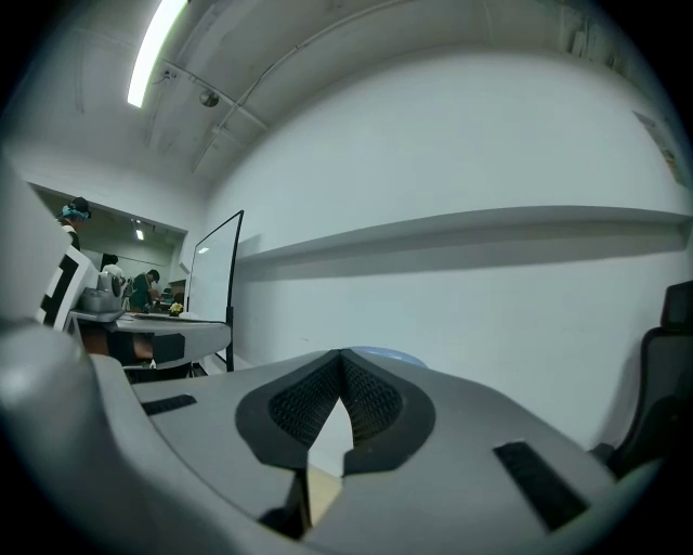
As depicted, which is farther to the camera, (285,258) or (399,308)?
(285,258)

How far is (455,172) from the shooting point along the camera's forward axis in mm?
449

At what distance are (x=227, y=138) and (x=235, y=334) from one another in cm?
241.6

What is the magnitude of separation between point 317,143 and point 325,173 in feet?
1.05

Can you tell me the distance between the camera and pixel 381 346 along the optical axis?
63.2 cm

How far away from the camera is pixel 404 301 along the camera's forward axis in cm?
62.4

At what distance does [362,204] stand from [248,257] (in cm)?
87.8

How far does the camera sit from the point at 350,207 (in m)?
0.65

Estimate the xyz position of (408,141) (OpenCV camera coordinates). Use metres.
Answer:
(0.281, -0.544, 0.558)

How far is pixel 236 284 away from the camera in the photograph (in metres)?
1.36

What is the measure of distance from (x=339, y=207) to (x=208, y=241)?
1.29 metres

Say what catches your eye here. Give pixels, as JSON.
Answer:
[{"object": "blue plates", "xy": [383, 352]}]

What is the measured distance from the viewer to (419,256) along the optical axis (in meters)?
0.62

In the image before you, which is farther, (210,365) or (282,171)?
(210,365)

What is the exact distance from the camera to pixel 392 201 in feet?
1.82

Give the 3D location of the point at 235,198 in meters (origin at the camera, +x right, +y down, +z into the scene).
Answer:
(-1.084, -0.718, 1.408)

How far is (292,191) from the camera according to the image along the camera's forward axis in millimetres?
885

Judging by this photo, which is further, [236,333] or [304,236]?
[236,333]
